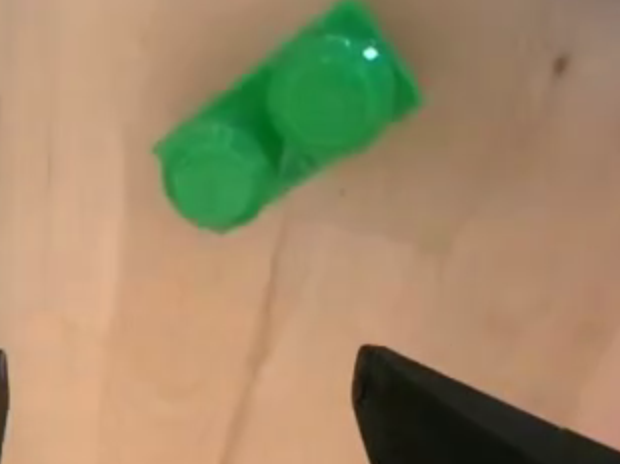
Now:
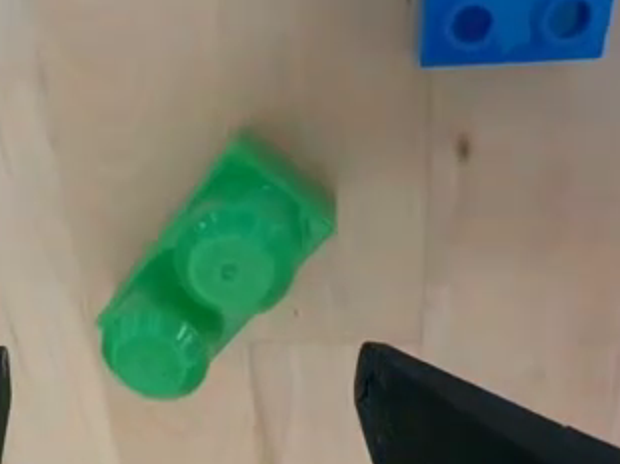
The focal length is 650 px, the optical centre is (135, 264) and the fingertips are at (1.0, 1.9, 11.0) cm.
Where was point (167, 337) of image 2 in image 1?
[240, 155]
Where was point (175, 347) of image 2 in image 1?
[244, 168]
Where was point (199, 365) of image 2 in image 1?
[257, 199]
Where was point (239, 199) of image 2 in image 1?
[355, 39]
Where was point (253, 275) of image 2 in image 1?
[348, 112]
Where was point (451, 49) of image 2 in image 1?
out of view
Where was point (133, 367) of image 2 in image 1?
[193, 184]
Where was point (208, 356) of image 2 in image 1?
[272, 188]
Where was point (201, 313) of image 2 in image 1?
[280, 142]
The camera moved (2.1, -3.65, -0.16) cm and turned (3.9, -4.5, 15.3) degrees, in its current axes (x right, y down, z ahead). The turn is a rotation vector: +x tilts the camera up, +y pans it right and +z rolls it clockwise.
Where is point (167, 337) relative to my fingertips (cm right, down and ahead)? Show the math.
Match in image 1: (240, 155)
Lens distortion: small
Corrected for the turn = (240, 155) rotated by (-3.9, 4.5, -15.3) degrees = (264, 168)
Shift in y = 168 - 337 = -169 px
Pixels from centre = 168 - 264 = -96 px
Depth = (focal length · move down - pixels from centre · move ahead) / shift = (650 · (-3.65) - (-96) · (-0.16)) / (-169) = (-2372.5 - 15.36) / (-169) = -2387.86 / (-169) = 14.1 cm
Right of the camera = (x - centre x) · depth / focal length = (167 - 135) · 14.1 / 650 = 0.7 cm
Down from the camera = (y - centre y) · depth / focal length = (337 - 264) · 14.1 / 650 = 1.6 cm
Offset = (right, down, depth) - fingertips = (0.7, 1.6, 14.1) - (1.0, 1.9, 11.0) = (-0.3, -0.3, 3.1) cm
Would closing now pinch that exact spot? no
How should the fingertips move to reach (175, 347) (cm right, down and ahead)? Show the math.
Match in image 1: (244, 168)
Lens distortion: small
Corrected for the turn = (244, 168) rotated by (-3.9, 4.5, -15.3) degrees = (272, 179)
Shift in y = 179 - 347 = -168 px
Pixels from centre = 179 - 264 = -85 px
Depth = (focal length · move down - pixels from centre · move ahead) / shift = (650 · (-3.65) - (-85) · (-0.16)) / (-168) = (-2372.5 - 13.6) / (-168) = -2386.1 / (-168) = 14.2 cm
Right of the camera = (x - centre x) · depth / focal length = (175 - 135) · 14.2 / 650 = 0.9 cm
Down from the camera = (y - centre y) · depth / focal length = (347 - 264) · 14.2 / 650 = 1.8 cm
Offset = (right, down, depth) - fingertips = (0.9, 1.8, 14.2) - (1.0, 1.9, 11.0) = (-0.1, -0.1, 3.2) cm
Would closing now pinch that exact spot? no
